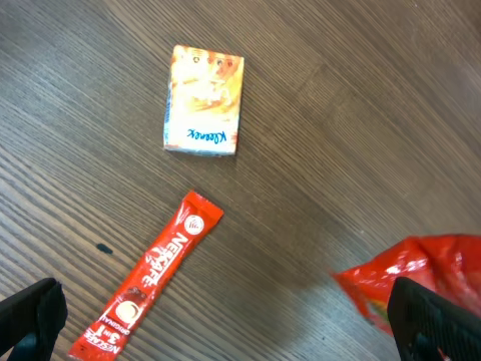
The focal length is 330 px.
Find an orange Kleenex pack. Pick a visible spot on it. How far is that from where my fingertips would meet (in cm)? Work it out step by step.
Where the fingertips would meet: pixel (223, 296), depth ≈ 9.5 cm
Orange Kleenex pack: pixel (207, 71), depth ≈ 23.7 cm
Ahead = object depth - fingertip depth = 23.7 - 9.5 = 14.2 cm
Right of the fingertips ≈ -1.3 cm
Down from the fingertips ≈ -11.4 cm
Straight-line distance = √(ahead² + right² + down²) = √(14.2² + (-1.3)² + (-11.4)²) = 18.3 cm
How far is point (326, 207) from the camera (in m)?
0.300
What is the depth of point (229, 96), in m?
0.242
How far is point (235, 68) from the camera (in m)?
0.242
